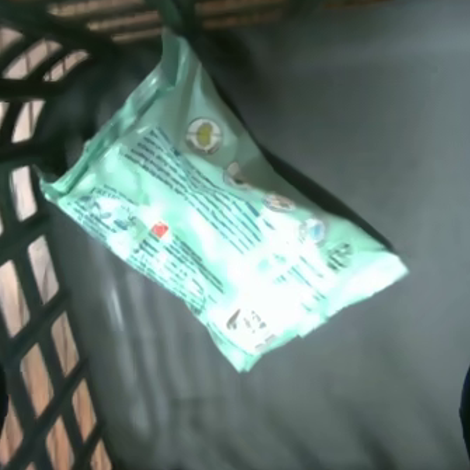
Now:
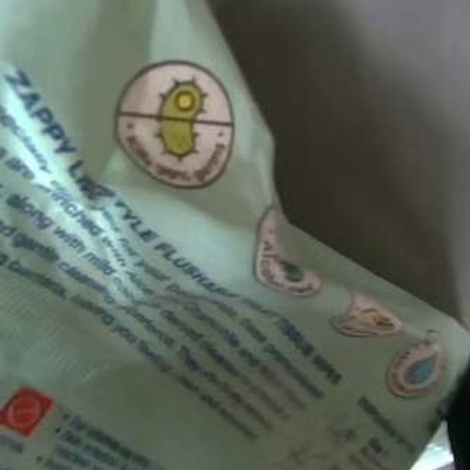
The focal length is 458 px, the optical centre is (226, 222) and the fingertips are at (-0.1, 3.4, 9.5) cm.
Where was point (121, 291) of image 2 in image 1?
[188, 187]
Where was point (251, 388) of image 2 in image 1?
[238, 230]
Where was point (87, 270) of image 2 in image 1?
[178, 179]
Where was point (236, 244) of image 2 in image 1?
[217, 172]
